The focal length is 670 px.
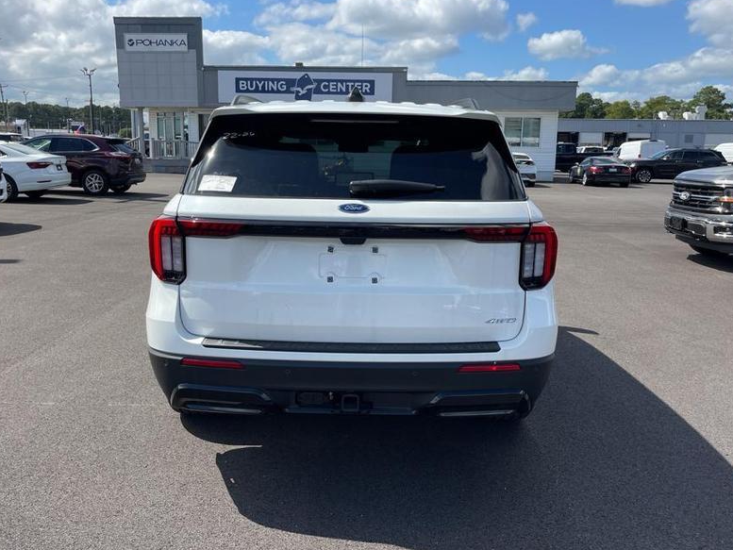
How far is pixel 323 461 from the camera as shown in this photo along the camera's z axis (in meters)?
3.82

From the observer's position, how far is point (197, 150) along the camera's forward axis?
3.60 m

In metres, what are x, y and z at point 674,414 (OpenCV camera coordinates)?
(2.09, 0.94, 4.58)

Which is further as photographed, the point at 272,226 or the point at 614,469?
the point at 614,469

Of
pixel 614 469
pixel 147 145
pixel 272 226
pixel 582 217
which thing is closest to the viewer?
pixel 272 226

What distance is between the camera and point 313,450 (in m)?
3.96

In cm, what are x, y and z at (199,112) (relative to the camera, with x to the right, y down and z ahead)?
(-938, -911, 3702)

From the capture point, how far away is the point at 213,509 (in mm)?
3283

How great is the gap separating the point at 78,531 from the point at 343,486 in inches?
51.1

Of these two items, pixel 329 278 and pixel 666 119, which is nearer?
pixel 329 278

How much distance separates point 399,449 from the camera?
400 cm

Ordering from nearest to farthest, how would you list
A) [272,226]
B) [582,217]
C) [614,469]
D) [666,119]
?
[272,226] → [614,469] → [582,217] → [666,119]

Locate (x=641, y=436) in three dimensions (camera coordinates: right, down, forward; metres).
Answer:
(1.72, 1.01, 4.22)

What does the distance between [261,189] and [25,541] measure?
6.30 ft

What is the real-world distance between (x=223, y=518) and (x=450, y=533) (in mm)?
1082

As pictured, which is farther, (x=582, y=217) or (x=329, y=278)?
(x=582, y=217)

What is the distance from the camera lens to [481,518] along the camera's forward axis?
328cm

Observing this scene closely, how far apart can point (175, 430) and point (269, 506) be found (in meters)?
1.07

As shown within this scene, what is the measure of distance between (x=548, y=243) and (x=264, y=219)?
136 centimetres

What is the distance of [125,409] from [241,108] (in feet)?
7.29

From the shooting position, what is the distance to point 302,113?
3402mm

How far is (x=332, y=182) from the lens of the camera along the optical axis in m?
3.31

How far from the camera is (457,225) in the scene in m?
3.09
